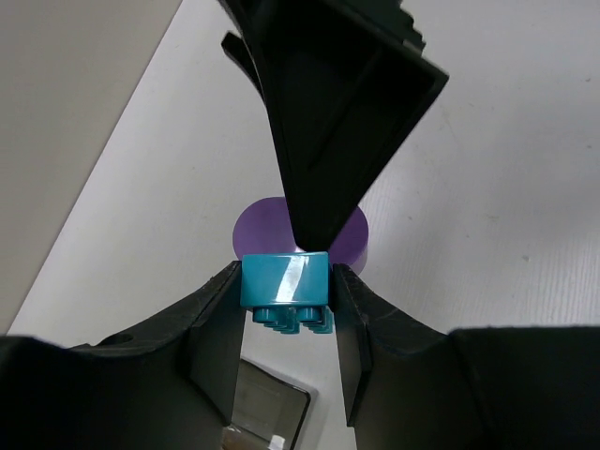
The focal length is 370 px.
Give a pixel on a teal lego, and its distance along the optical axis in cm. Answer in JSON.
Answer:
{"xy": [283, 279], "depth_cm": 12.8}

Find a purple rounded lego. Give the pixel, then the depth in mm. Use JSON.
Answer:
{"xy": [258, 230], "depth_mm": 170}

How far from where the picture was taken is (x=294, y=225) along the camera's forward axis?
0.141m

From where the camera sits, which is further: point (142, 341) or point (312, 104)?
point (312, 104)

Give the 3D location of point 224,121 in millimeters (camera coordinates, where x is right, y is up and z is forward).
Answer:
(-110, 153, 516)

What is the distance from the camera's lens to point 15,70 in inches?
16.43

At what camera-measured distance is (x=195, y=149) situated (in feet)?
1.677

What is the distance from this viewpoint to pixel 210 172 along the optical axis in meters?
0.493

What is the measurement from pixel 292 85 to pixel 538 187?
0.374 metres

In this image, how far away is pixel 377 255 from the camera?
410mm

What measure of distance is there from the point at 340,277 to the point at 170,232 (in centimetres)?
39.9

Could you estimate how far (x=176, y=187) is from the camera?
0.497 meters

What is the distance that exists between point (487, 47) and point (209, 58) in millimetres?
395

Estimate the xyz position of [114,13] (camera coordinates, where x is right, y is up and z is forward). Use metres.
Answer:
(-0.266, 0.306, 0.513)

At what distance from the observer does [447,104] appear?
1.484 feet

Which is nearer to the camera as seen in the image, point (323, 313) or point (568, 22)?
point (323, 313)

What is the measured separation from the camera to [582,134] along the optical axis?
406mm

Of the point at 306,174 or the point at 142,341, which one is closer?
the point at 142,341
